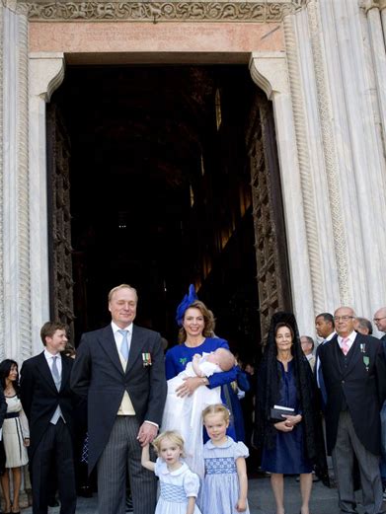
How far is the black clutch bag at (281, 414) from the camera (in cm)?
495.3
